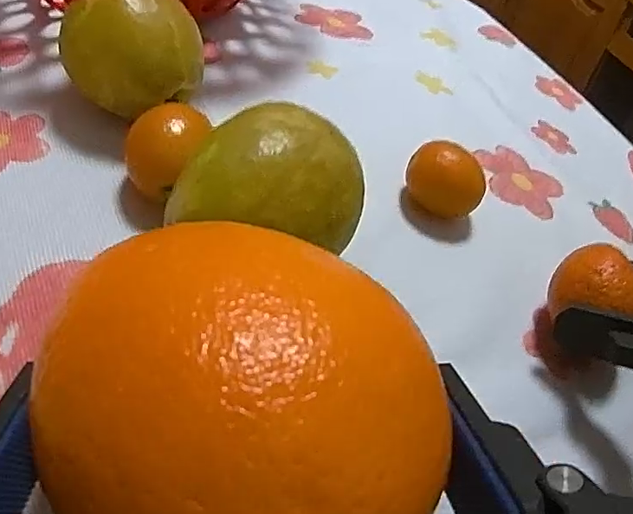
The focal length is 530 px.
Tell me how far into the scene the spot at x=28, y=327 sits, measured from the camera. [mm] 145
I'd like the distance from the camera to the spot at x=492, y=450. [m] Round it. 0.09
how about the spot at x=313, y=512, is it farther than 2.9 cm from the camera Yes.
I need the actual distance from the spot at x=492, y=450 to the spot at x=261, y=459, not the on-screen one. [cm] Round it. 4
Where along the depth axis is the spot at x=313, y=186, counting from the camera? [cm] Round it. 15
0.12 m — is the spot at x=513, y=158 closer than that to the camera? No.
